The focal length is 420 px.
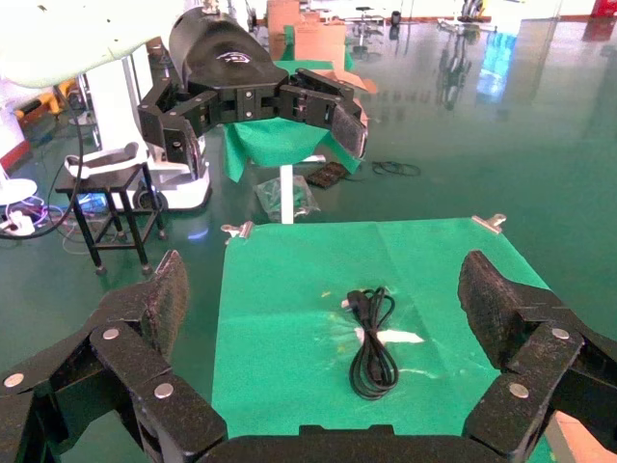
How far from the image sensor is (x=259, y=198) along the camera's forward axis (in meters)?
2.217

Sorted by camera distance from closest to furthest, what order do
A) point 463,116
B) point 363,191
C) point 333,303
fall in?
point 333,303
point 363,191
point 463,116

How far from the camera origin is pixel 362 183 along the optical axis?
256.8cm

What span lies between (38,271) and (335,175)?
166.7 cm

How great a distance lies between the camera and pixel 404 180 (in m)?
2.601

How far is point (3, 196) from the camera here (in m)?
2.204

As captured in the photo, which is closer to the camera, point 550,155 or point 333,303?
point 333,303

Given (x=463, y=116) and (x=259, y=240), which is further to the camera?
(x=463, y=116)

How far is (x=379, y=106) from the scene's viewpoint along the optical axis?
3.747 m

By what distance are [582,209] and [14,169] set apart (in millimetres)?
3354

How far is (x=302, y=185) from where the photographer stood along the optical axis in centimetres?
235.0

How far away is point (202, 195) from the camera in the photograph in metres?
2.143

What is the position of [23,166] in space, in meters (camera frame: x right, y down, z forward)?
(-1.819, -0.416, 2.605)

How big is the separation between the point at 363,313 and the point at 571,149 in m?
2.976

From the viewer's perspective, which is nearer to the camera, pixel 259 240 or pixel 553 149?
pixel 259 240

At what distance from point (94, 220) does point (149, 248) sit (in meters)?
0.301

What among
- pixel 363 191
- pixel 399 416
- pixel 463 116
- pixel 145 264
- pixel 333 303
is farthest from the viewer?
pixel 463 116

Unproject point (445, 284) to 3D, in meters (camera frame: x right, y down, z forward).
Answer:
(0.243, 0.093, 0.753)

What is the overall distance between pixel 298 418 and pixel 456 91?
418.6 centimetres

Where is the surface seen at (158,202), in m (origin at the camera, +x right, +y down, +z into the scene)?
(-0.720, -0.141, 1.991)

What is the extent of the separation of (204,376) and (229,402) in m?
0.829

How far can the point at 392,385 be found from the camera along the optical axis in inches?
22.53

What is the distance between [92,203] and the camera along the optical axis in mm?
2021
